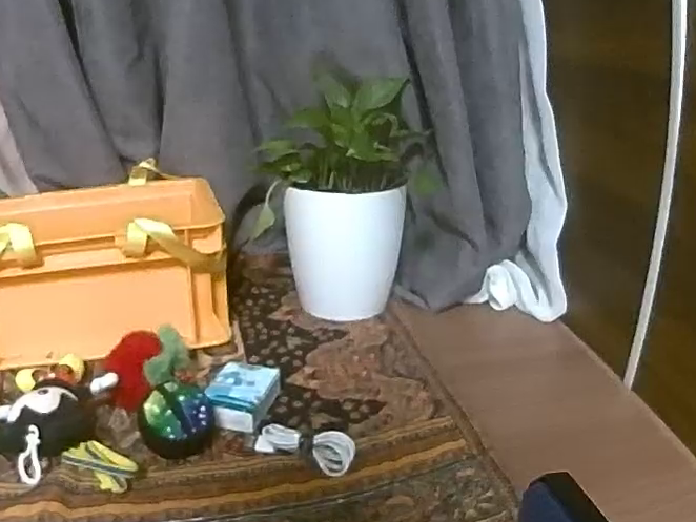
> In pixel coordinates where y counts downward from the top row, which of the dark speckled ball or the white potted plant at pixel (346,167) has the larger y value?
the dark speckled ball
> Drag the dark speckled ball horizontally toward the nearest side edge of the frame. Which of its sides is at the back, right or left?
right
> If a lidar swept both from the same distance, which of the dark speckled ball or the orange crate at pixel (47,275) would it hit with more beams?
the orange crate
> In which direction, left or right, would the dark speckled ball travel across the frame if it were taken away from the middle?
left
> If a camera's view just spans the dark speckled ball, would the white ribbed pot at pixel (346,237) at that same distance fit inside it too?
no
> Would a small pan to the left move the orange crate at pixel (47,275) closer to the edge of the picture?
no
